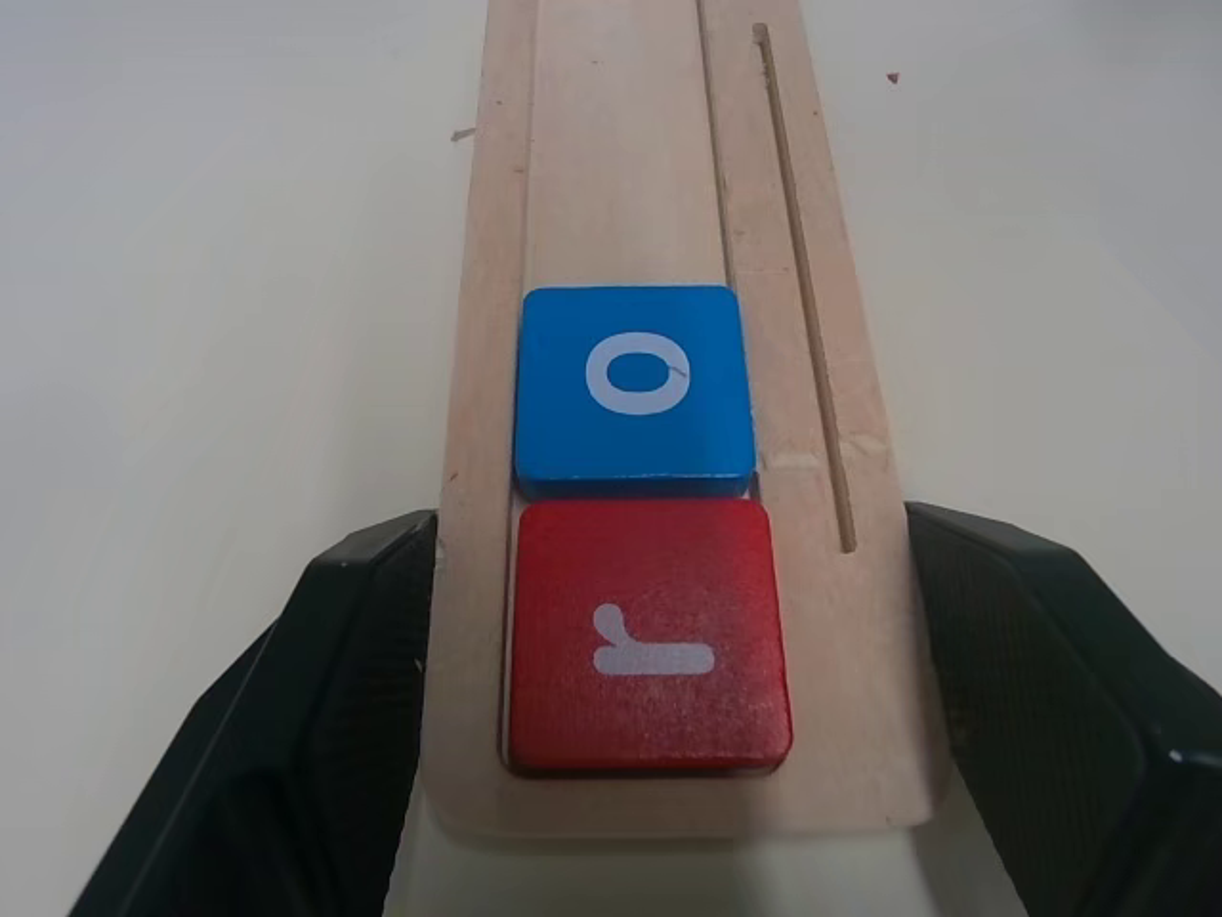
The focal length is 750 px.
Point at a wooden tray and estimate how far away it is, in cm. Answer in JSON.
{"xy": [652, 142], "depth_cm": 11.9}
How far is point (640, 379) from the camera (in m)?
0.090
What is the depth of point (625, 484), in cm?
8.4
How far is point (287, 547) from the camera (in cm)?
10.0
